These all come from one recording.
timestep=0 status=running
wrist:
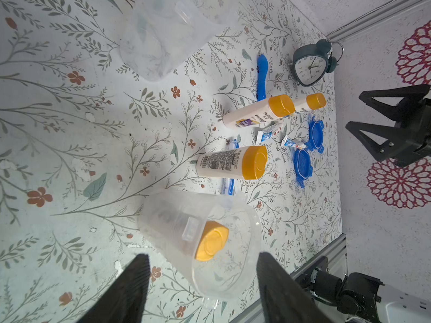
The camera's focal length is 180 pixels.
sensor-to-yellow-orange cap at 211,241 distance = 157 mm
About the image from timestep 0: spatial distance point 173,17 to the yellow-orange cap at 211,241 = 176 mm
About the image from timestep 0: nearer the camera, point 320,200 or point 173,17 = point 173,17
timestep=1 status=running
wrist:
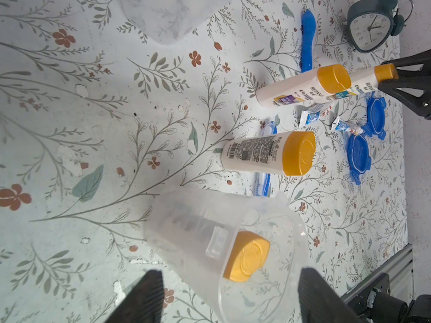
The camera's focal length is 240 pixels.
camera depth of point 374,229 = 515 mm
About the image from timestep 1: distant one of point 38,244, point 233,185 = point 233,185
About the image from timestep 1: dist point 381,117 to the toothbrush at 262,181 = 415 mm
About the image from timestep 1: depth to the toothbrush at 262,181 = 324 mm
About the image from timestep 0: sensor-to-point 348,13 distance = 650 mm
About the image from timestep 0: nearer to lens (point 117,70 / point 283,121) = point 117,70
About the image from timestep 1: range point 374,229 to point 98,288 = 549 mm
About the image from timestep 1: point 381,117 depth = 532 mm
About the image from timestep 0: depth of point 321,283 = 70 mm
